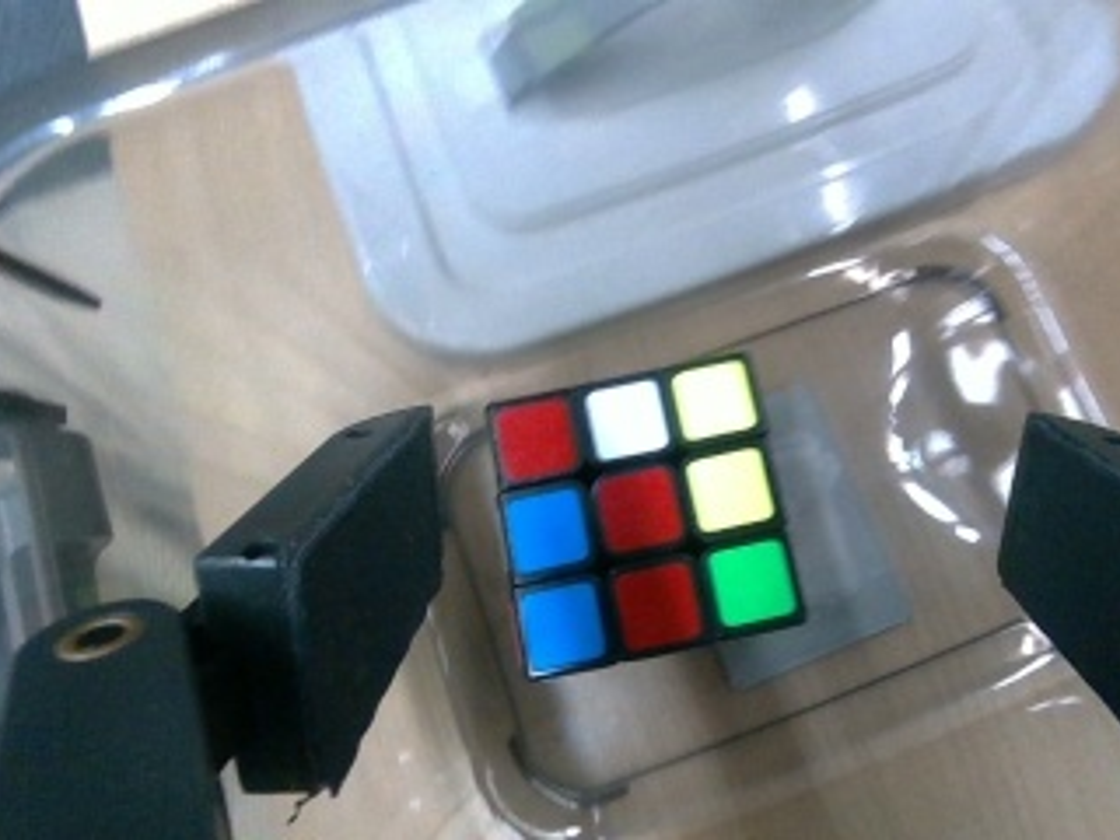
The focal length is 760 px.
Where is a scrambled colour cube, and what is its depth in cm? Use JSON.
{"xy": [652, 516], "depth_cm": 15.0}
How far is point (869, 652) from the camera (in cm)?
20.2
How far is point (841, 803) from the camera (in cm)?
19.4
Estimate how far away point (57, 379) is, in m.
0.220
